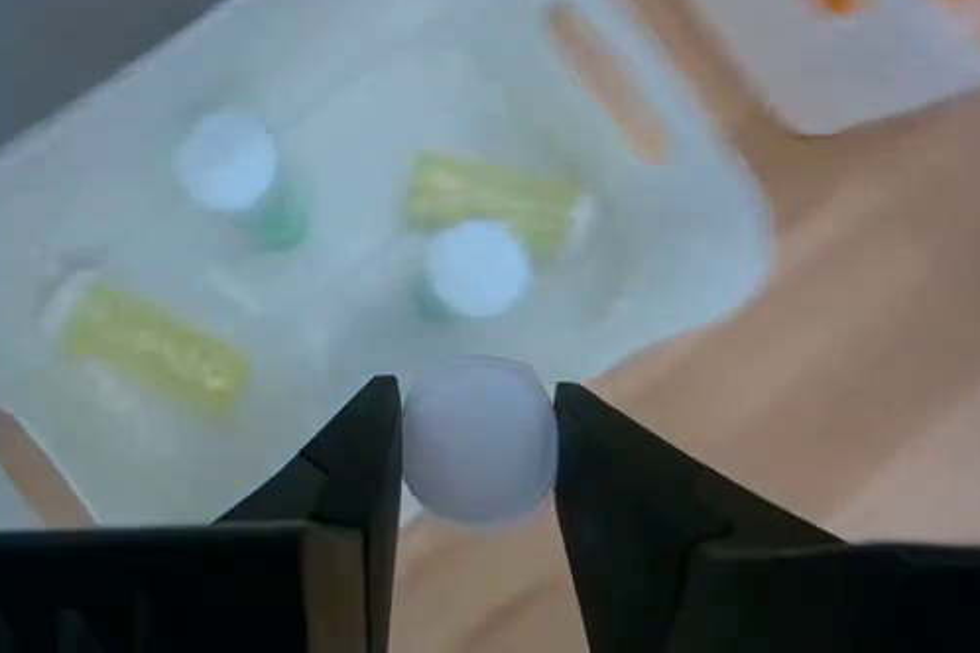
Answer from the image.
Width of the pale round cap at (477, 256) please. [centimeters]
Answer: Around 2.9cm, I'd say.
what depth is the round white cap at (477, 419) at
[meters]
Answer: The round white cap at (477, 419) sits about 0.099m away.
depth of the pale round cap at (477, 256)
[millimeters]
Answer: 181mm, roughly.
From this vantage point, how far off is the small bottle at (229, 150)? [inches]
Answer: 7.0in or so.
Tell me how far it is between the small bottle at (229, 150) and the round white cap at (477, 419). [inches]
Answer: roughly 4.6in
